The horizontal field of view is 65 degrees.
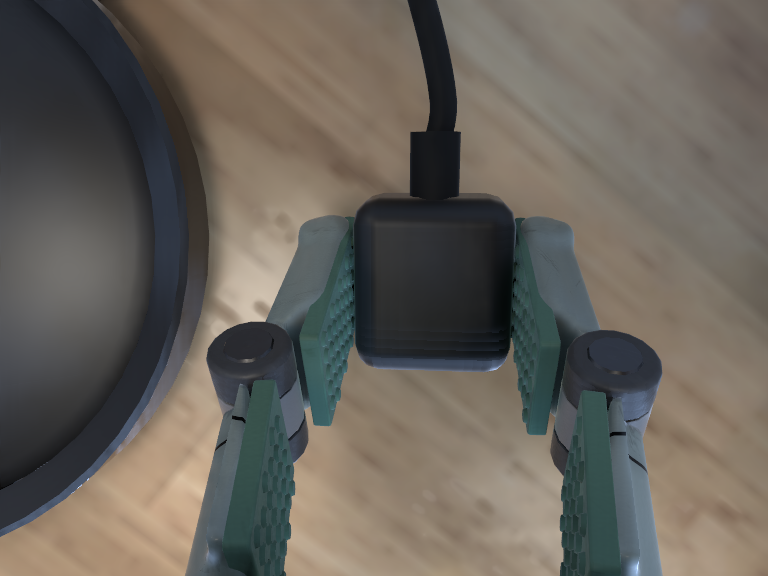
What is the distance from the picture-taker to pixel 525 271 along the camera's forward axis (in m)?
0.121

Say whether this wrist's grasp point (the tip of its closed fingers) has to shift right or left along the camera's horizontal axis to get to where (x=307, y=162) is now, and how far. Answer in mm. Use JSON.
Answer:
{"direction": "left", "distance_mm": 34}

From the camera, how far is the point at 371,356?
0.451ft

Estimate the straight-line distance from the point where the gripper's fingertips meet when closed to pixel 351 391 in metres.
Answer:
0.063

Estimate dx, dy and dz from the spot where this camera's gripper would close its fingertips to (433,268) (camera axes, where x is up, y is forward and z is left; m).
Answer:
(0.006, -0.005, 0.000)

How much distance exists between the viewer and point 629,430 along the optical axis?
3.75 inches

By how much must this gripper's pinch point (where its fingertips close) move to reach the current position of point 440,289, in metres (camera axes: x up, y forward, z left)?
(0.001, -0.005, -0.001)

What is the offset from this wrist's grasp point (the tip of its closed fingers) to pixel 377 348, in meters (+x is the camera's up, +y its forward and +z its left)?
(-0.012, 0.000, 0.012)

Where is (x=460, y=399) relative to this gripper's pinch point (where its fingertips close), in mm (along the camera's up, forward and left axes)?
(-33, 52, -13)

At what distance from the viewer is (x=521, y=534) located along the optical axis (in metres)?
0.192

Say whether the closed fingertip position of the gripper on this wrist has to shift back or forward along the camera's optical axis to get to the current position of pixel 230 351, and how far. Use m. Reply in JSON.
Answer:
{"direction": "back", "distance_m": 0.033}

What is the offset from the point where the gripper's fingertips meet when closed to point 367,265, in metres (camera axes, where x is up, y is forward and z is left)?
(0.007, -0.004, 0.014)

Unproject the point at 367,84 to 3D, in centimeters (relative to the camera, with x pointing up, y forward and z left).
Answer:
(6.0, 18.0, 0.5)

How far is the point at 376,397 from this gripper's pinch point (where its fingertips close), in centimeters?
6.2

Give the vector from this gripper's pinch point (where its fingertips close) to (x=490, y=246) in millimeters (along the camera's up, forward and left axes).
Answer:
(10, -8, -12)

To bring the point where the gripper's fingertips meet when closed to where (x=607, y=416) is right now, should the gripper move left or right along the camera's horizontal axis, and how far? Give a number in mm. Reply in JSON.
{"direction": "right", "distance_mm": 22}

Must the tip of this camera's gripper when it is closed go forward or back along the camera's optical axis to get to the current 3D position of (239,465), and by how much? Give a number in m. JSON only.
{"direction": "back", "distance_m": 0.050}

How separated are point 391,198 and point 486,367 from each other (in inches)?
1.70

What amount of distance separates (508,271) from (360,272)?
3.2cm

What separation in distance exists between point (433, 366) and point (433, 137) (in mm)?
50
